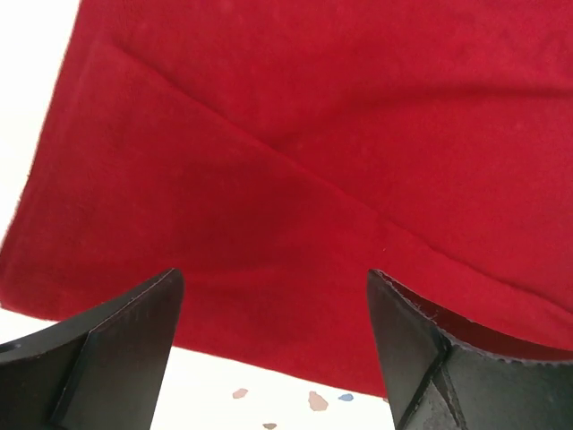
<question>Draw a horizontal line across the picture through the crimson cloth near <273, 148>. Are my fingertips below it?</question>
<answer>yes</answer>
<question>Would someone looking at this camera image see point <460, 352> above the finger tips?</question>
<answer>no</answer>
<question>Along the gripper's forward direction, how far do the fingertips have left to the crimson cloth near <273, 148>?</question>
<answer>about 75 millimetres</answer>
